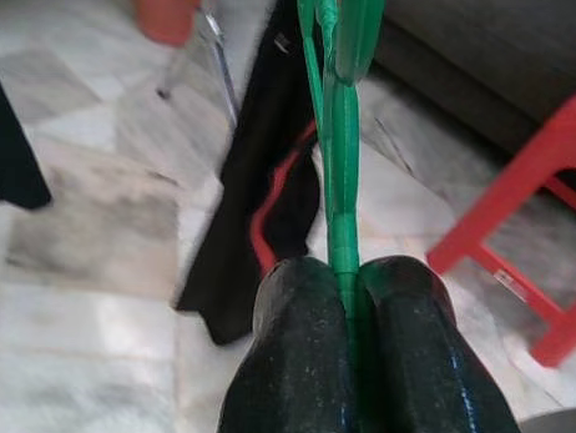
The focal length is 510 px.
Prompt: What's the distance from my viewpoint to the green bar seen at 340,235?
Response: Seen from the camera, the green bar seen at 340,235 lies at a depth of 3.9 in.

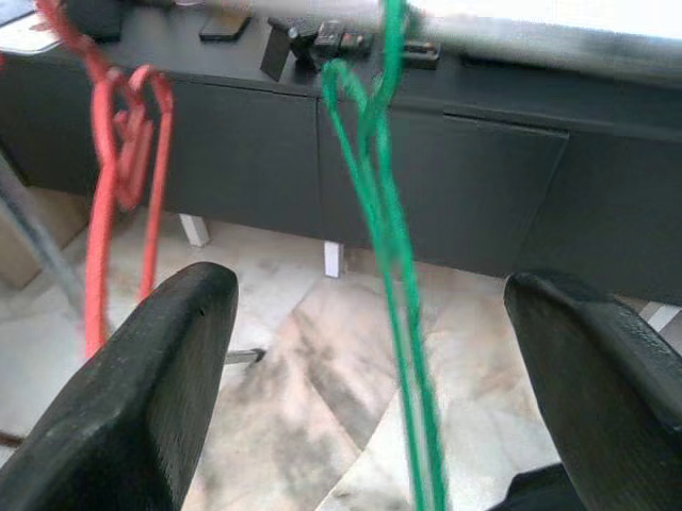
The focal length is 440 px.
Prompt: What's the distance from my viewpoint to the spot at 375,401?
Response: Seen from the camera, the spot at 375,401 lies at a depth of 36.0 in.

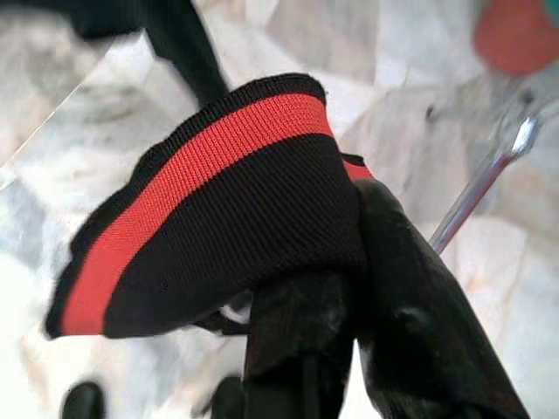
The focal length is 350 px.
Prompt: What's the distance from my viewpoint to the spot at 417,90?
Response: Seen from the camera, the spot at 417,90 lies at a depth of 33.5 in.

